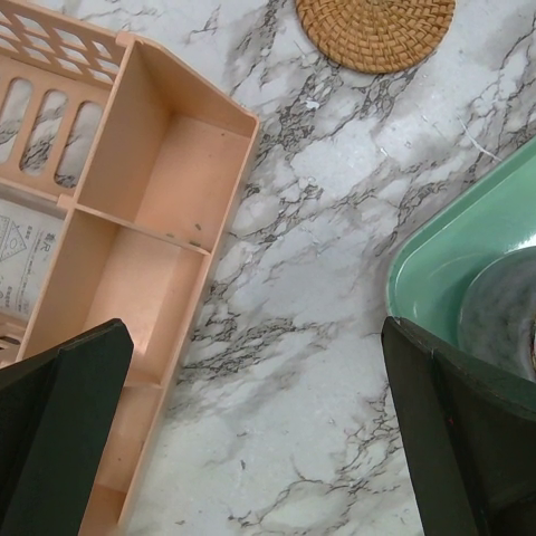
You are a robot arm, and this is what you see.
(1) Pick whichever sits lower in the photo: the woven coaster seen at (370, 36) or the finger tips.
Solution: the finger tips
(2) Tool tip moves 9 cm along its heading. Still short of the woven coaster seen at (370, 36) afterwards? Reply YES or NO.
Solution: YES
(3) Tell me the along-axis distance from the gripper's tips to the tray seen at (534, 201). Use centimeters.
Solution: 13.9 cm
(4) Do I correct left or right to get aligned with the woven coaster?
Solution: right
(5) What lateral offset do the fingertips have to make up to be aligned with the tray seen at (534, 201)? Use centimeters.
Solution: right 18.0 cm
